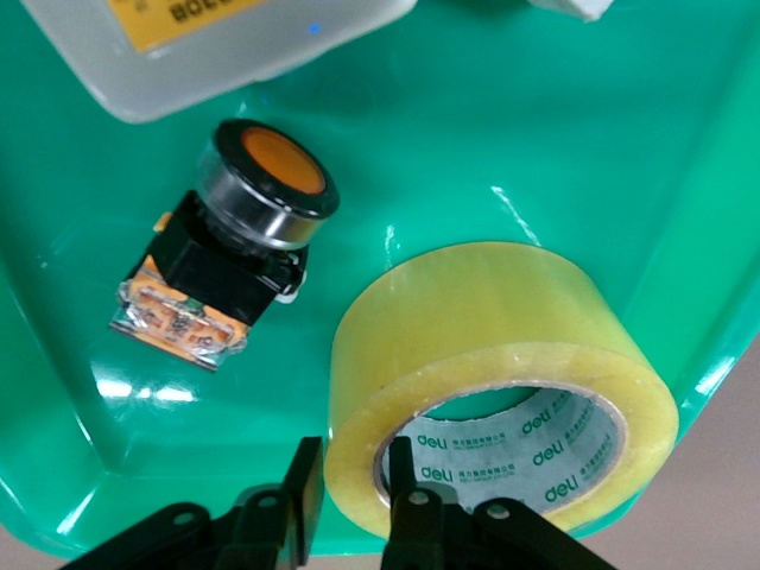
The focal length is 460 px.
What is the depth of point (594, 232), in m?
0.151
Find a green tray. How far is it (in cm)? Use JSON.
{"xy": [481, 119], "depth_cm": 12.6}
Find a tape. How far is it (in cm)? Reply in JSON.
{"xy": [483, 350], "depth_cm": 11.6}
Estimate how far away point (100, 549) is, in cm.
9.9
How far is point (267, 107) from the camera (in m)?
0.120
